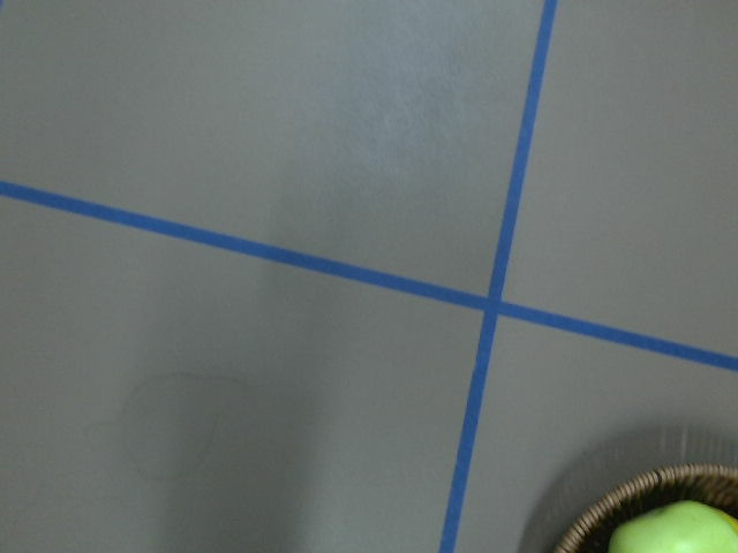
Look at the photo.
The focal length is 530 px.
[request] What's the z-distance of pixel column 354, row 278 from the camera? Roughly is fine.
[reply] 0.37 meters
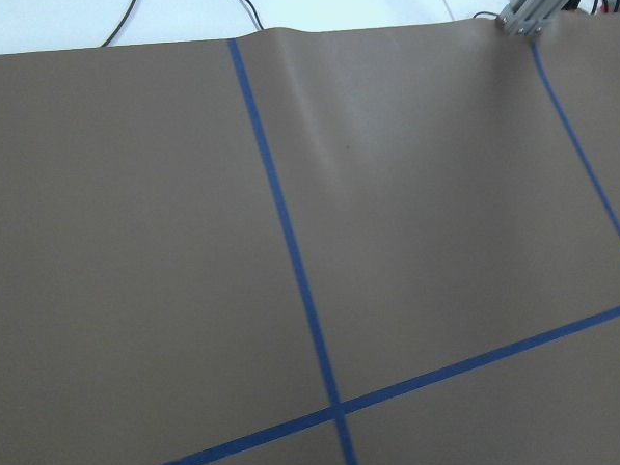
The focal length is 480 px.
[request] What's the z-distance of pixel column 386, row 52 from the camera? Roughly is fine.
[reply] 0.58 meters
